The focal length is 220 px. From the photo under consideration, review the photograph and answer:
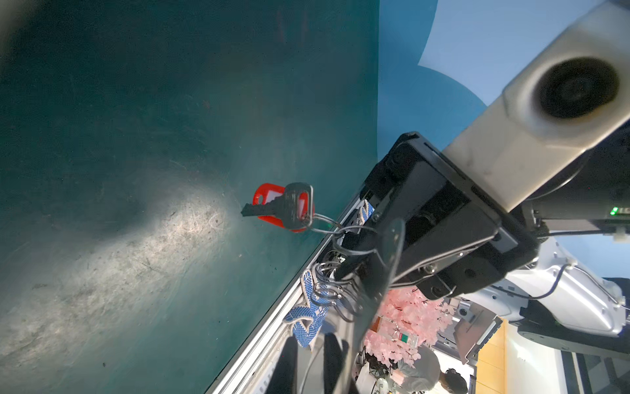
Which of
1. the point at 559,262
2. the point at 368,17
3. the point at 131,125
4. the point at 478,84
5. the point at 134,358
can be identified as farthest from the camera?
the point at 478,84

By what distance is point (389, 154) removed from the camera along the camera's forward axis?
159 mm

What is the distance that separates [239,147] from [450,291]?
230 millimetres

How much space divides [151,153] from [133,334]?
0.149 m

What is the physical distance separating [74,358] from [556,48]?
313 millimetres

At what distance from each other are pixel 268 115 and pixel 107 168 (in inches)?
6.56

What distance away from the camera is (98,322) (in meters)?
0.172

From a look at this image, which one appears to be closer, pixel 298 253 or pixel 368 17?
pixel 298 253

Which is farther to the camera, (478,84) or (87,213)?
(478,84)

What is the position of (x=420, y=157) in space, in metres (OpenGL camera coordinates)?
(0.070, 0.035, -0.141)

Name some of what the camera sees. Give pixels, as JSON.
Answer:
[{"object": "keys", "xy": [276, 206]}, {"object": "plate", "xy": [386, 263]}]

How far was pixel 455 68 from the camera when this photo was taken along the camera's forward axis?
1.556 feet

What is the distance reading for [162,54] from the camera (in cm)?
17.0

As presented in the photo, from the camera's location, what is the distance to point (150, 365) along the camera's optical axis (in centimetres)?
21.3

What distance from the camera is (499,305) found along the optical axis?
380 mm

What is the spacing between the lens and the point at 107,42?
0.145 meters

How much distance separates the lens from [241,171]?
254mm

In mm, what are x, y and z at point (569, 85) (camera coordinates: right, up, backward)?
(89, 42, -76)
